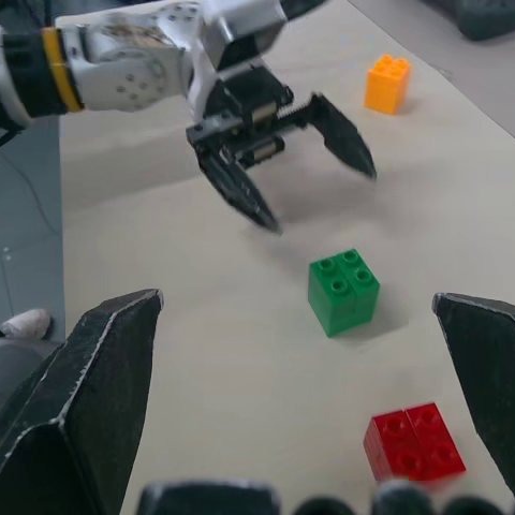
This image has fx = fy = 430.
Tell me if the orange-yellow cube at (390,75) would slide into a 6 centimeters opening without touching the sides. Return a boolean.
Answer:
true
